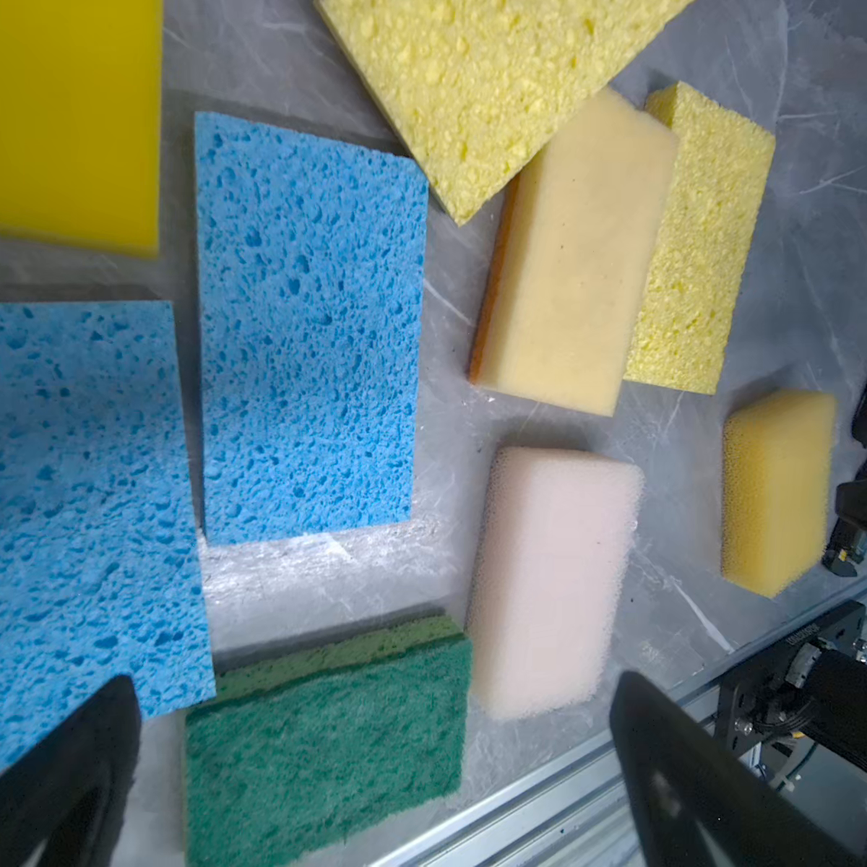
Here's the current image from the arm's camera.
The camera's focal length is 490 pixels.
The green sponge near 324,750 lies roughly 4.3 inches from the fingertips.
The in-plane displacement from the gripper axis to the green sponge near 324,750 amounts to 0.7 inches left and 3.8 inches down.
